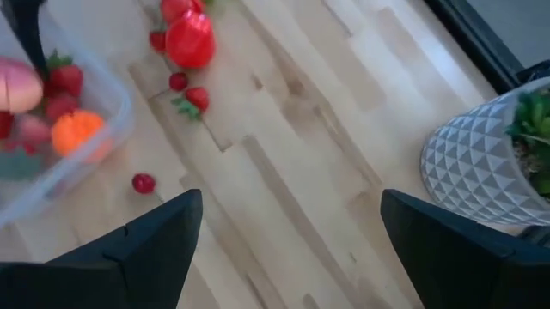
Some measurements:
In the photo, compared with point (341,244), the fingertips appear higher.
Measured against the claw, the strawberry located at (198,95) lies left.
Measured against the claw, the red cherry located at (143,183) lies left.
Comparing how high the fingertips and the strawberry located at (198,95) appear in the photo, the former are lower.
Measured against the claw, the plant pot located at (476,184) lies right.
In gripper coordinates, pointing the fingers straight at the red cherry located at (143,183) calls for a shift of 15 centimetres left and 8 centimetres down.
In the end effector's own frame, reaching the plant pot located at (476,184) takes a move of 18 centimetres right, 6 centimetres down and 14 centimetres forward.
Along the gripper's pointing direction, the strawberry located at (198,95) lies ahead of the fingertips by 22 centimetres.
